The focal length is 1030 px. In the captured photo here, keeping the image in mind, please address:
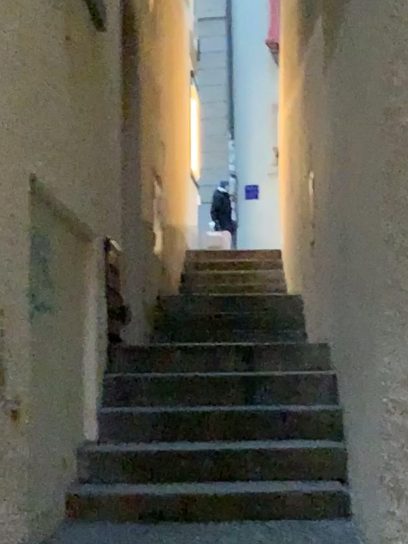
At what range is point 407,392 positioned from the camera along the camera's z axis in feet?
9.11

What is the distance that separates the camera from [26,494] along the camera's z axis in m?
4.17

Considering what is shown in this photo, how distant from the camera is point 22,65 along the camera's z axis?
407cm

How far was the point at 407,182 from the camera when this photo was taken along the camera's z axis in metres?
2.82

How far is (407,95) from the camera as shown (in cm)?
281

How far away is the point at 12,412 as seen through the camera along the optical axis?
389cm
